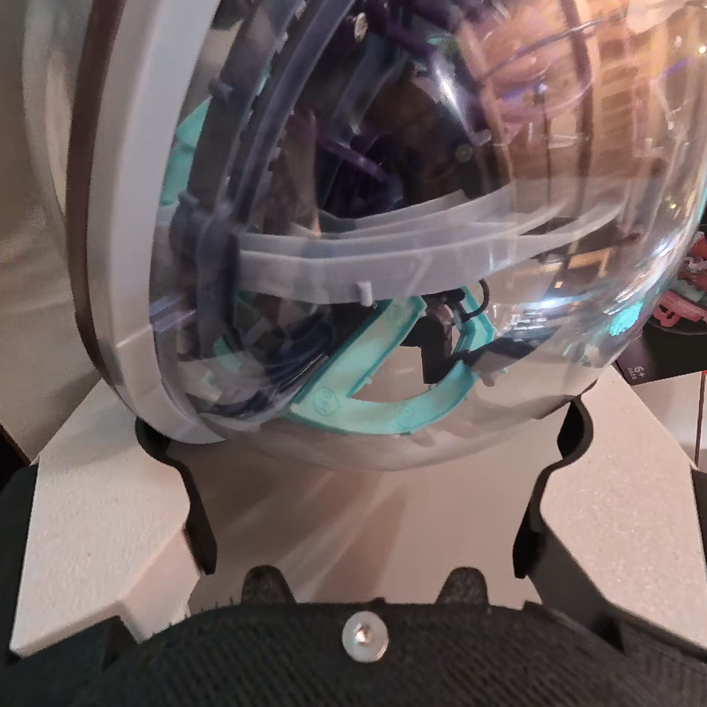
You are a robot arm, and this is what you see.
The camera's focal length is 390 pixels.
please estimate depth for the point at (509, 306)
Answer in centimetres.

The depth is 6.8 centimetres.

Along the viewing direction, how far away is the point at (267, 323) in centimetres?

Roughly 6.7 centimetres.

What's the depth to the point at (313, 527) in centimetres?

Roughly 16.2 centimetres.

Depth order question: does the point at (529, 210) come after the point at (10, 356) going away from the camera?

No.

